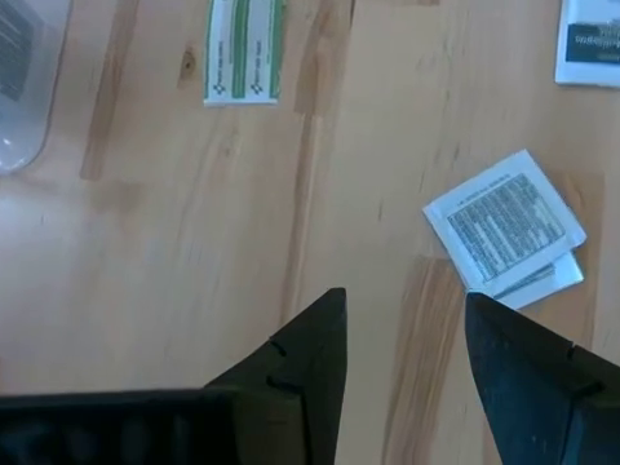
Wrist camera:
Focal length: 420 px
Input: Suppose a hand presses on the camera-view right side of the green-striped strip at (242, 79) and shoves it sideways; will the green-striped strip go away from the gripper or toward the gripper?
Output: away from the gripper
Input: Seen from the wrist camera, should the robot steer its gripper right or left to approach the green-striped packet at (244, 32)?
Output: left
